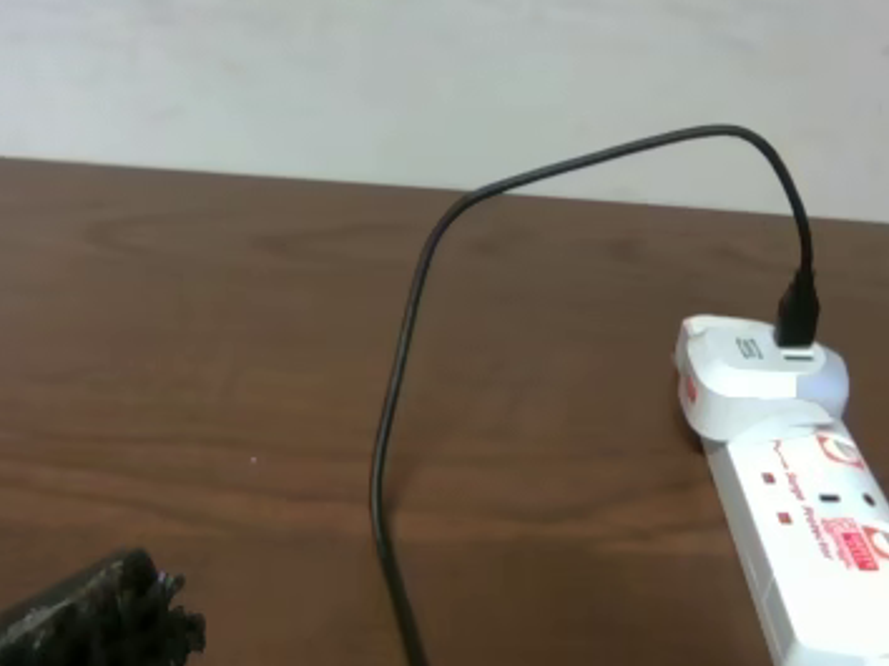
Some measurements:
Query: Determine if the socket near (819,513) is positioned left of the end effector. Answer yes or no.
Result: No
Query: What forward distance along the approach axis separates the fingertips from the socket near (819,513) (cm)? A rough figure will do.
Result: 19
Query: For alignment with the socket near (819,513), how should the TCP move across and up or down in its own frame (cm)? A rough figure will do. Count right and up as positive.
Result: (10, -13)
